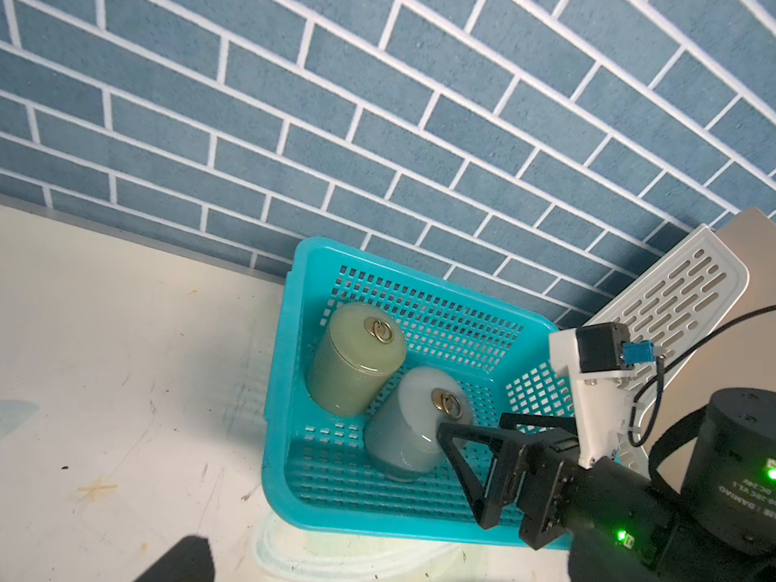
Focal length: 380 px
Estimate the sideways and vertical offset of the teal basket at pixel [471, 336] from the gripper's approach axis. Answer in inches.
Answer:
4.2 in right; 5.8 in down
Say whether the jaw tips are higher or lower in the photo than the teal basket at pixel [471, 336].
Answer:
lower
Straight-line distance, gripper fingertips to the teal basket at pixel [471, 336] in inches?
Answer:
approx 16.2 in
